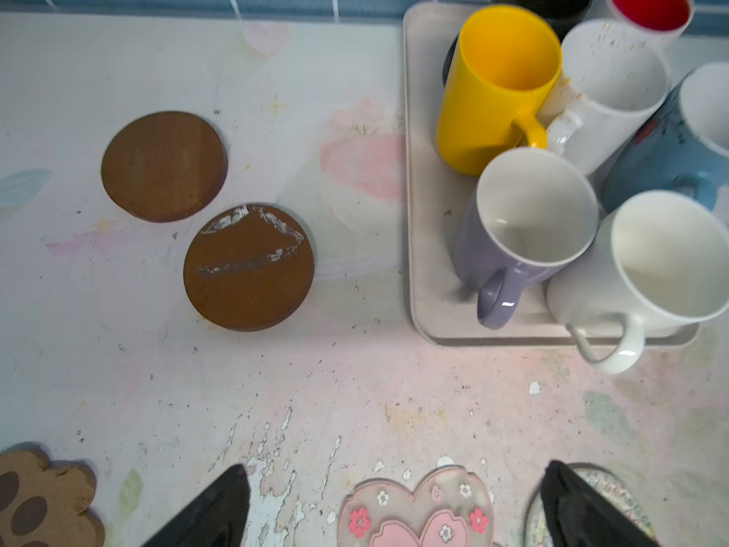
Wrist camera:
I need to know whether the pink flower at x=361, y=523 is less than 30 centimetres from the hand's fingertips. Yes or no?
yes

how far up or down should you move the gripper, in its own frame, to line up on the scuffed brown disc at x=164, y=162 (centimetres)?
up 6.4 centimetres

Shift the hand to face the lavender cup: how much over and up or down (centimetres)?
right 7.5 centimetres and up 1.1 centimetres

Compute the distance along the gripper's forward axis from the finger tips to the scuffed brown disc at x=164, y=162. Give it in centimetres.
25.8 centimetres

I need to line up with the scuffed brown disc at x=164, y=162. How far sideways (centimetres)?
left 21.6 centimetres

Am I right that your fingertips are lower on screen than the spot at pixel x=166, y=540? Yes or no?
no

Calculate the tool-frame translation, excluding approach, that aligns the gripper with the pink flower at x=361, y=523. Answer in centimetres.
left 2.3 centimetres and down 16.0 centimetres

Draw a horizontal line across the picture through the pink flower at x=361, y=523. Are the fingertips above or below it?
above

